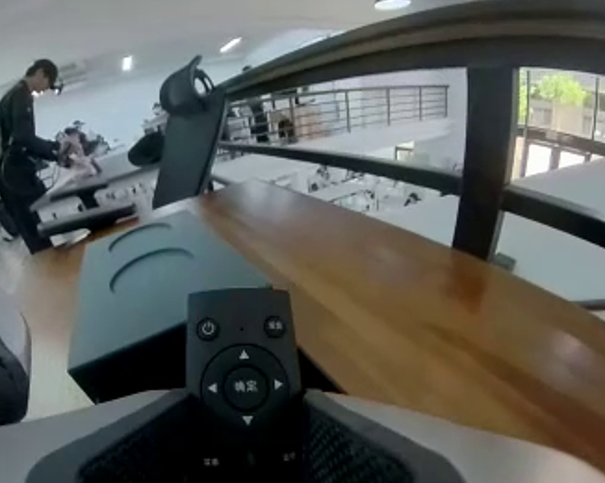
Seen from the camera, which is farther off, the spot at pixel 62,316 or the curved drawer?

Curved drawer not visible

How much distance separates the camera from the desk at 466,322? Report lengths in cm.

22.8

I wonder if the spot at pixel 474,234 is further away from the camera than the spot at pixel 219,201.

No

